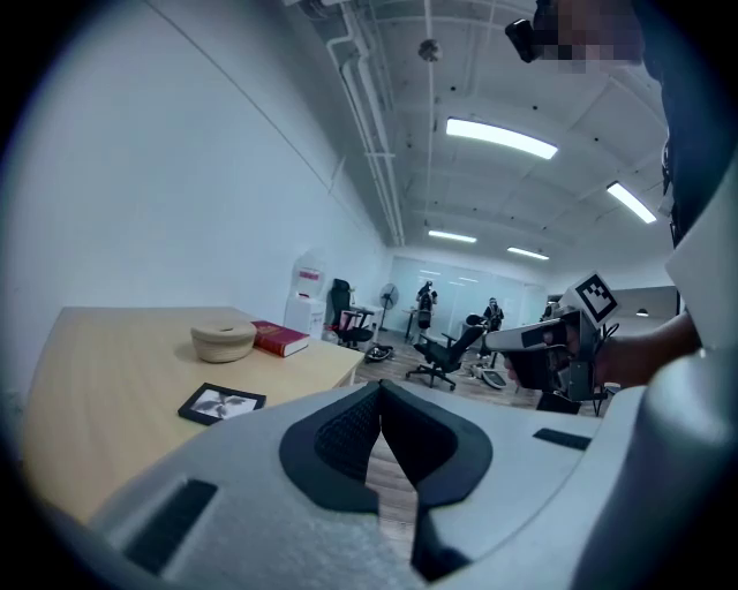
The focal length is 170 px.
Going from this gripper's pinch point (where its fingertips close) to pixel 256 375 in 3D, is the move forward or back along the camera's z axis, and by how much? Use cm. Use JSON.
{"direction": "forward", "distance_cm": 29.9}

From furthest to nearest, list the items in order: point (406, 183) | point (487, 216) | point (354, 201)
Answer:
1. point (487, 216)
2. point (406, 183)
3. point (354, 201)

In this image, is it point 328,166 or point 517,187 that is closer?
point 328,166

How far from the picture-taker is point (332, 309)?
254.7 cm

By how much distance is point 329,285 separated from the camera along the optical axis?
2.418 metres

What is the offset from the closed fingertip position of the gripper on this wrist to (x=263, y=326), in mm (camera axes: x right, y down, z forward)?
(-501, 85, 584)

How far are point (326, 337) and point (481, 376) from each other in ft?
8.420

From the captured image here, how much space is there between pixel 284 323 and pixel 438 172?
3981mm

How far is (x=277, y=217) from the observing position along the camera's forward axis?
128.4cm

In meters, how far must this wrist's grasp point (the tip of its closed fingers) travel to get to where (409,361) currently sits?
3.138

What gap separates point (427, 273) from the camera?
17.079 feet

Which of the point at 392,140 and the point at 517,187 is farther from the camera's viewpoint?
the point at 517,187

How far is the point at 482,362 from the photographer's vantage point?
10.818 feet

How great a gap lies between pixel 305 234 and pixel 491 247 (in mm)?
5372

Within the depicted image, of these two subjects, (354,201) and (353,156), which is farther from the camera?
(354,201)

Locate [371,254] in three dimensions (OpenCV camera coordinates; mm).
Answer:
(-59, -1016, 4170)

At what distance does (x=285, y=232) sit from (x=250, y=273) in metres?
0.504

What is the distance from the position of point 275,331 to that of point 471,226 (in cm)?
564.5

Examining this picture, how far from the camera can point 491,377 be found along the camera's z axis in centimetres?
236.2

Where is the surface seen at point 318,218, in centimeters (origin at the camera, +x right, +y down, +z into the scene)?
(-64.1, -89.7, 186.8)

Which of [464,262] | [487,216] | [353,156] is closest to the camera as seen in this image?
[353,156]

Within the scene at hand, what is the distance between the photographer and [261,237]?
1.185m

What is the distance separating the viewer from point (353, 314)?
230.0 centimetres

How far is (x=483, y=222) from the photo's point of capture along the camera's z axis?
13.764 feet

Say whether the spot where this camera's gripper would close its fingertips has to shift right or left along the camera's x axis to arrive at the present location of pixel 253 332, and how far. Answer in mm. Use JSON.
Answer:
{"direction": "left", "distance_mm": 409}

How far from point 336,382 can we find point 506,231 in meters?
5.931

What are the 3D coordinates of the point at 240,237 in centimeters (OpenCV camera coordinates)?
(-92.9, -40.2, 100.4)
